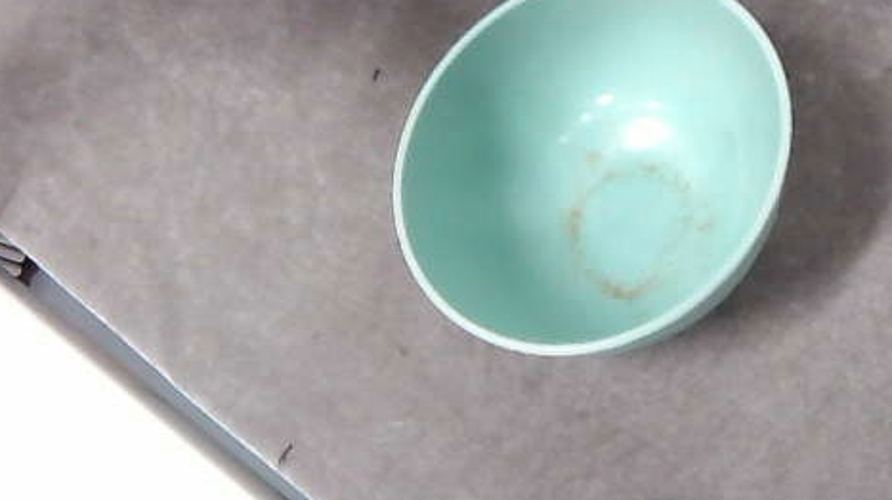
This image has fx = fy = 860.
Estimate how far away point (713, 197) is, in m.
0.282
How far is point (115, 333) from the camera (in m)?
0.373
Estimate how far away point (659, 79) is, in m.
0.283
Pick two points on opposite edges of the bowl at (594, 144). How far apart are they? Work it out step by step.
Physical size ≈ 11.2 cm
Edges: (398, 160), (785, 160)
Size in pixels = 785 - 398 = 387 px
